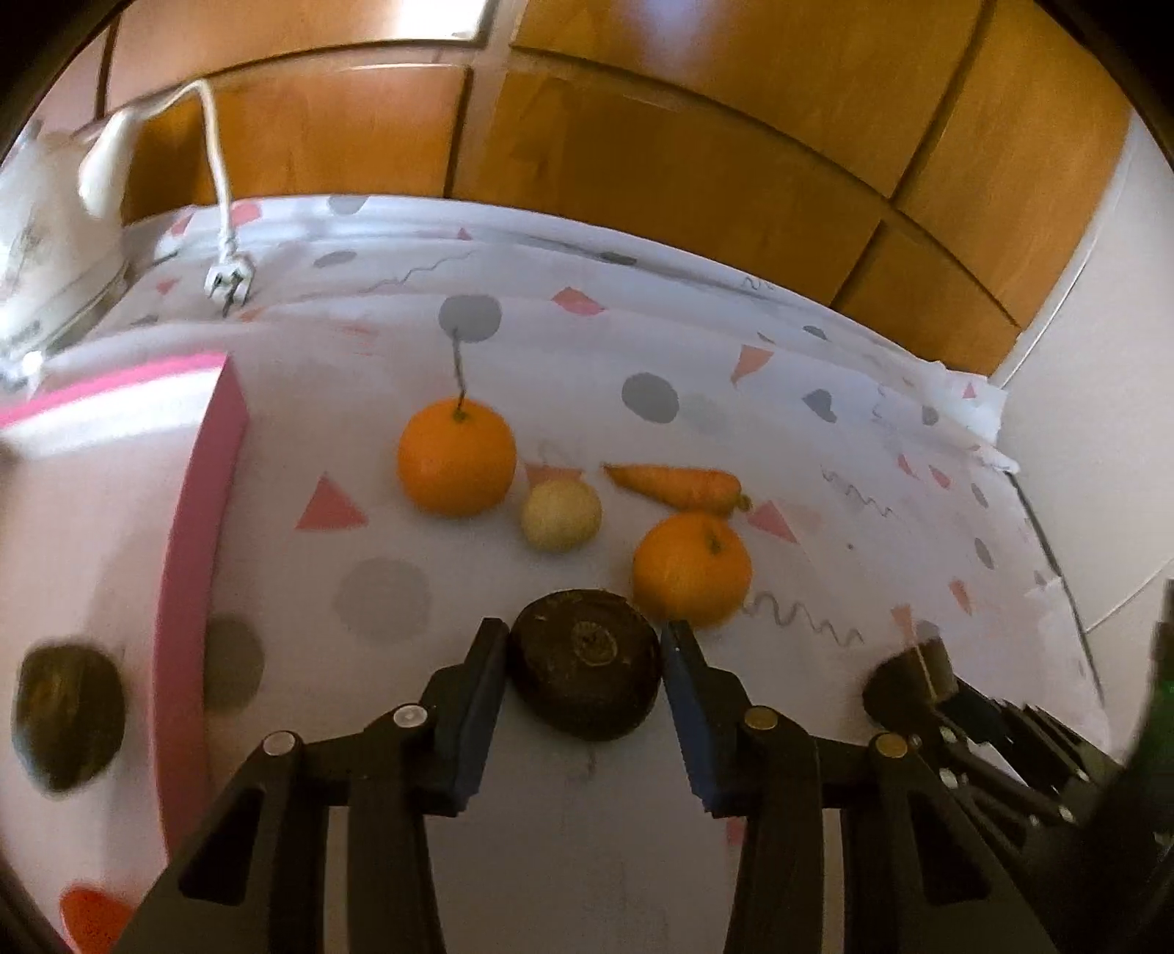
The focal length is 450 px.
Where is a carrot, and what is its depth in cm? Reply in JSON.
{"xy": [679, 486], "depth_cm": 17.6}
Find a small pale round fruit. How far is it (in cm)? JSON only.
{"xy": [562, 514], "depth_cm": 14.2}
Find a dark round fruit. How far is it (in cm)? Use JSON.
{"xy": [585, 665], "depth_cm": 10.5}
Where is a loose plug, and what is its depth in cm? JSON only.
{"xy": [228, 279], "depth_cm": 17.2}
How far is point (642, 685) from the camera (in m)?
0.11
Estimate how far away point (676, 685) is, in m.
0.10
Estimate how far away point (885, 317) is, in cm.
39.0
